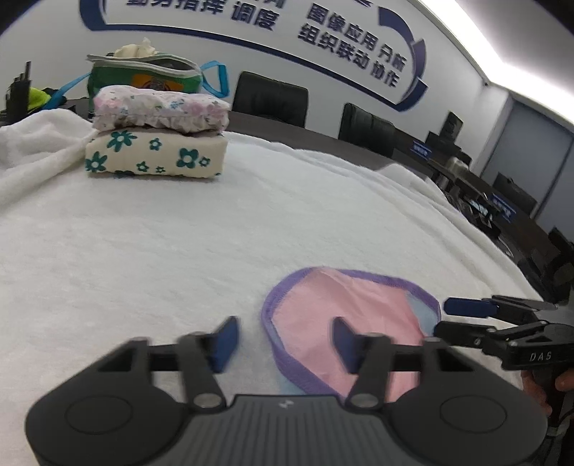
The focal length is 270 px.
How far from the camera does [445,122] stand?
3081 millimetres

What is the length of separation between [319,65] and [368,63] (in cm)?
61.0

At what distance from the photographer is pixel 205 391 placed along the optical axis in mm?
63

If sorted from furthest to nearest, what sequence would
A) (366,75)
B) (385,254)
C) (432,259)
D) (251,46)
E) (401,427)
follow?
(366,75), (251,46), (432,259), (385,254), (401,427)

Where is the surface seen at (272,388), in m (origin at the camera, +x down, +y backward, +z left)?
(0.076, -0.145, 0.008)

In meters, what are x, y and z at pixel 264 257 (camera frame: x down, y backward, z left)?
(-0.002, -0.242, 0.021)

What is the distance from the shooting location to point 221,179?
0.339m

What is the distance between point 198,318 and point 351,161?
0.728 m

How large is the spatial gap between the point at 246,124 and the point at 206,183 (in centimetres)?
50.3

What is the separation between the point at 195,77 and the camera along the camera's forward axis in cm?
47.0

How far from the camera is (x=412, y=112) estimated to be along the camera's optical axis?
2846mm

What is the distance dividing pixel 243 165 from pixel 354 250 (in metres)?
0.226

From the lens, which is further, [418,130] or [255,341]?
[418,130]

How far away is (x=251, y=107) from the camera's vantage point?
141.0cm

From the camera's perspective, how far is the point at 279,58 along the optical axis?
2024 mm

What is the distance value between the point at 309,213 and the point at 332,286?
13.7 centimetres

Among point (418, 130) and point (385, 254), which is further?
point (418, 130)

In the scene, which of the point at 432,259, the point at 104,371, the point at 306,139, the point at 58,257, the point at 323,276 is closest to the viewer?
the point at 104,371

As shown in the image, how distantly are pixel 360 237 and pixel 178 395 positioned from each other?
0.949ft

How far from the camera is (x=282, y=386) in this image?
0.148m

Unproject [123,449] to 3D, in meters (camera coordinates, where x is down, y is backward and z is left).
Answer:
(0.039, -0.036, 0.033)

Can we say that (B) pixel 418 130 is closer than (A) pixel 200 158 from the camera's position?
No

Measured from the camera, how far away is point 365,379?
69 millimetres
